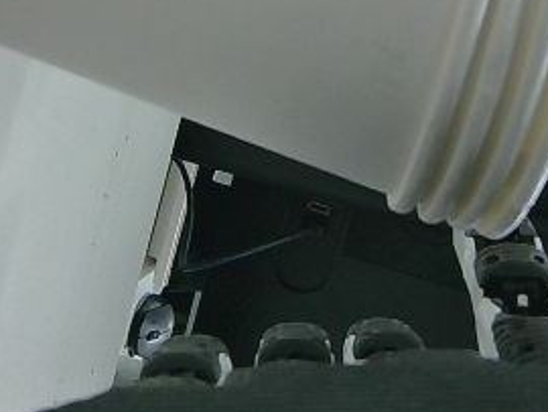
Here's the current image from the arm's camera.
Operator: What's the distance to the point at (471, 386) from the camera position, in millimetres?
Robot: 96 millimeters.
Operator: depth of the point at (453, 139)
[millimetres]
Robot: 146 millimeters.
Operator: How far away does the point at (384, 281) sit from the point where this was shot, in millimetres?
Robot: 713 millimeters.
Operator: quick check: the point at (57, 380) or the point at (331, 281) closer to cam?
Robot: The point at (57, 380).
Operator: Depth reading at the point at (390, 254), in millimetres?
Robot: 710 millimeters.
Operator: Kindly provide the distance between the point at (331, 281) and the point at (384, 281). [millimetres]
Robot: 40 millimeters.
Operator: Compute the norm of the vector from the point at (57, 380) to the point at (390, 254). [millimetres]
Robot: 342 millimeters.
